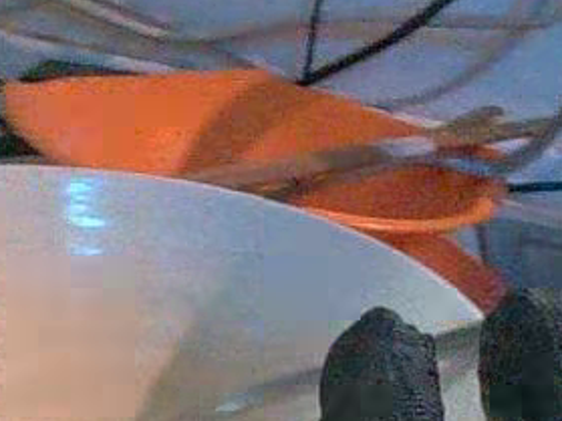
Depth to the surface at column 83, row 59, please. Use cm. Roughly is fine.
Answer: I'd estimate 50 cm.
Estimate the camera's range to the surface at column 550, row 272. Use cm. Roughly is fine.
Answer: It's roughly 41 cm from the lens.
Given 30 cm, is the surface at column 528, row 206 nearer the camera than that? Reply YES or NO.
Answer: NO
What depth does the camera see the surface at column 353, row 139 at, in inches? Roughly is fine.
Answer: That's 15 in.
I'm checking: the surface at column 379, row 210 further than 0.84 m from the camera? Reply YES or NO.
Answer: NO
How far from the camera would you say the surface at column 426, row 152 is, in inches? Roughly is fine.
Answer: Roughly 14 in from the viewpoint.
